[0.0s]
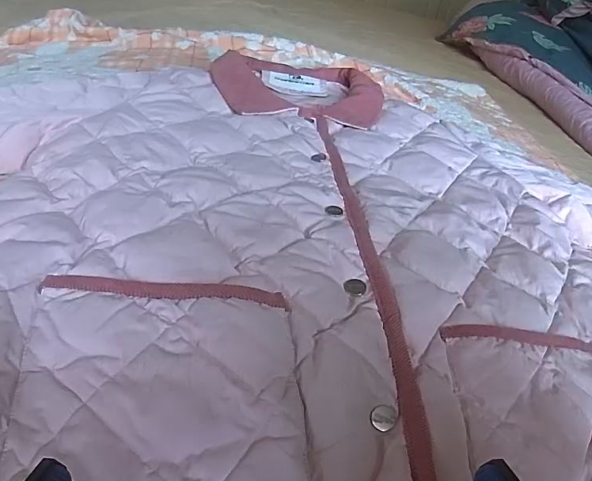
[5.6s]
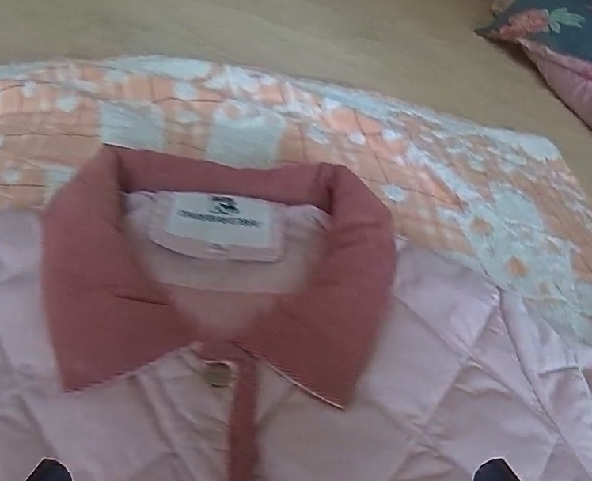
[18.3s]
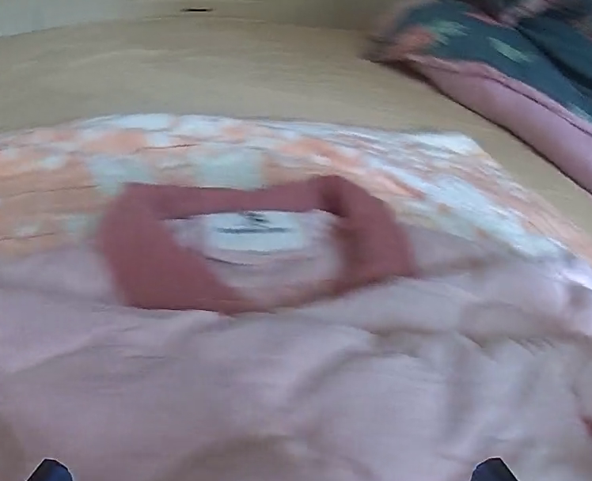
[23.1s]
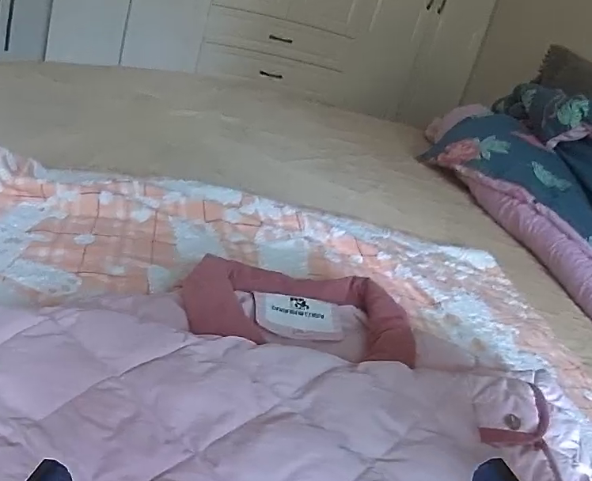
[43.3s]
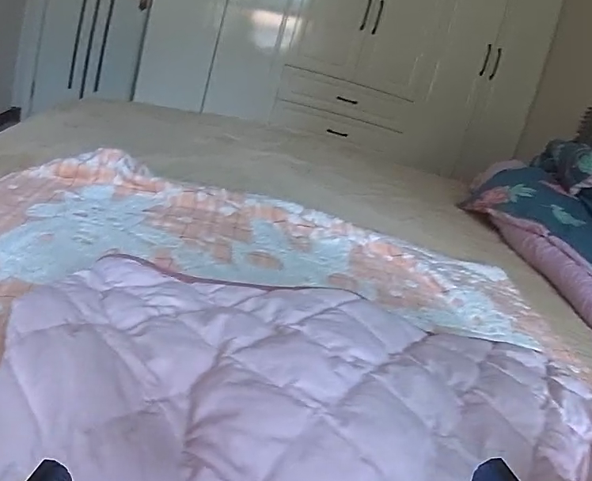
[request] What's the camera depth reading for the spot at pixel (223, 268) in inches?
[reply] 26.0
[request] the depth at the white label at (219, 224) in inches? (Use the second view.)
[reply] 13.0
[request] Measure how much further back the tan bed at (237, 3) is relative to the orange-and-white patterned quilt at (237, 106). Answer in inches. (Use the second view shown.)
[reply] 13.9
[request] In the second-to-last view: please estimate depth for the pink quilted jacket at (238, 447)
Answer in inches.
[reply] 10.3
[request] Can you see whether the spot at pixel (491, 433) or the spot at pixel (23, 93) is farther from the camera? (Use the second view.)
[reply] spot at pixel (23, 93)
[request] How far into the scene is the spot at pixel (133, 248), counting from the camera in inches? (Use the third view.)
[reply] 12.3
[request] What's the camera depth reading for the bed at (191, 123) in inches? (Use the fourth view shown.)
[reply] 42.1
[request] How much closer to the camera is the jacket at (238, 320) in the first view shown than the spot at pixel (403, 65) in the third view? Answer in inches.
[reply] 38.8
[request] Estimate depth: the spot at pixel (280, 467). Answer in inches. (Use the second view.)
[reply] 8.6
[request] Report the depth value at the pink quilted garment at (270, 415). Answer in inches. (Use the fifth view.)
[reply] 10.4
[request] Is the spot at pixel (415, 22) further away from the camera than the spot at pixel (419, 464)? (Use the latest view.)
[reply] Yes.
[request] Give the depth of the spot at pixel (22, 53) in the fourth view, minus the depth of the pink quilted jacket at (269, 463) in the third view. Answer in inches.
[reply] 93.3
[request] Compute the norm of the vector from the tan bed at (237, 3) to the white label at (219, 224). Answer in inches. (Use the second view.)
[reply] 26.7
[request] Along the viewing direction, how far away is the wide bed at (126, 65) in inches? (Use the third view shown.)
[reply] 34.9
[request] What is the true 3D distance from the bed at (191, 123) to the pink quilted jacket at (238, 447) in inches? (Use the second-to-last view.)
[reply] 36.2
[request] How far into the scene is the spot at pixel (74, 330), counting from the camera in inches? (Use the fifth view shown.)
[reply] 10.6
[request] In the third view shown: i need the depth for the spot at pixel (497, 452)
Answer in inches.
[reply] 7.5
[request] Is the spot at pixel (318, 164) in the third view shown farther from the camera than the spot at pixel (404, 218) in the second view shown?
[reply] Yes.
